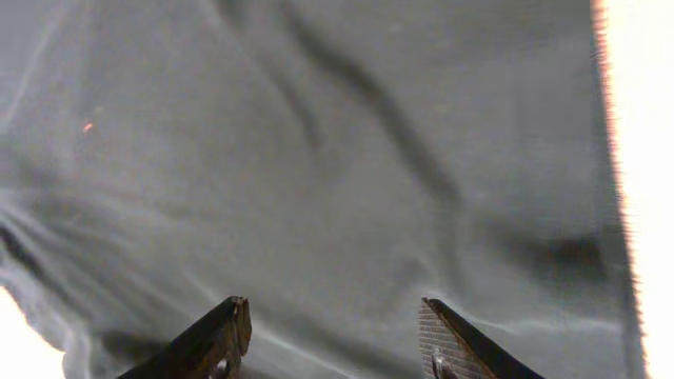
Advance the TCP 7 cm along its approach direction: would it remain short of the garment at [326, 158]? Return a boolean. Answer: True
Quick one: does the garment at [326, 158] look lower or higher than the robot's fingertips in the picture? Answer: Higher
